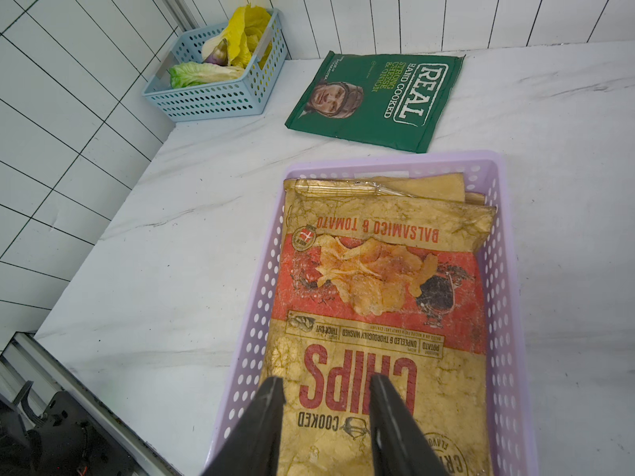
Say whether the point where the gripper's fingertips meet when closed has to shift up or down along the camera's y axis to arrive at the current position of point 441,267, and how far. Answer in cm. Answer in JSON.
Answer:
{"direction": "up", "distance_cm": 2.2}

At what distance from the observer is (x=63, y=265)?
1.830 ft

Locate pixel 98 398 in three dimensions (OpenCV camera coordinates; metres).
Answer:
(-0.327, 0.224, 0.410)

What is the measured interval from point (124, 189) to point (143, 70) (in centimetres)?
26.2

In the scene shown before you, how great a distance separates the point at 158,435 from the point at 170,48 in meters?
0.77

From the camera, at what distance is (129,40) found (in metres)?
0.60

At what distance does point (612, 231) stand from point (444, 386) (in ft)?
0.82

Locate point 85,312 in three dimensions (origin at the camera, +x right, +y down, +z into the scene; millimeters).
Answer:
(-419, 126, 496)

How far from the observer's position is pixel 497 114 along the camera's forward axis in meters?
0.39

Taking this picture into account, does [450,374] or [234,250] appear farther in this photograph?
[234,250]

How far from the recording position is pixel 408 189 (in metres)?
0.30

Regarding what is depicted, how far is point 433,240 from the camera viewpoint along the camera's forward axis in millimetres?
275

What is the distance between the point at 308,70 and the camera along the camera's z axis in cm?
60.2

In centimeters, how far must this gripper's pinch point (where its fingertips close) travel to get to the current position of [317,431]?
19.5

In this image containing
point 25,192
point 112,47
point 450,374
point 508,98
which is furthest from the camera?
point 112,47

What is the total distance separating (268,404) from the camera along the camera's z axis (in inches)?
3.09

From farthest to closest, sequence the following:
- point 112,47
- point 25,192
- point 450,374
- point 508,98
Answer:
1. point 112,47
2. point 25,192
3. point 508,98
4. point 450,374

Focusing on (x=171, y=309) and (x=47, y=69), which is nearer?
(x=171, y=309)

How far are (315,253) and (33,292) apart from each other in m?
0.59

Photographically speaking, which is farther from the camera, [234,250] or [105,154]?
[105,154]

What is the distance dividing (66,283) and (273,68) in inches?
23.91

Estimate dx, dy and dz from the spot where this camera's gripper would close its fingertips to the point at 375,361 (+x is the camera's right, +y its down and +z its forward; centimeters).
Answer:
(5.3, 6.2, 16.3)

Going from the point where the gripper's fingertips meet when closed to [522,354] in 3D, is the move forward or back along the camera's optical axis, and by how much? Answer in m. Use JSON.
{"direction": "forward", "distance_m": 0.104}

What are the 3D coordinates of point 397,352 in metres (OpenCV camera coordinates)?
(0.079, 0.104, 0.257)

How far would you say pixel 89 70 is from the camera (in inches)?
21.58

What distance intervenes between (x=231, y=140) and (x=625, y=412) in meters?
0.67

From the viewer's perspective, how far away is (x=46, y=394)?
43.4cm
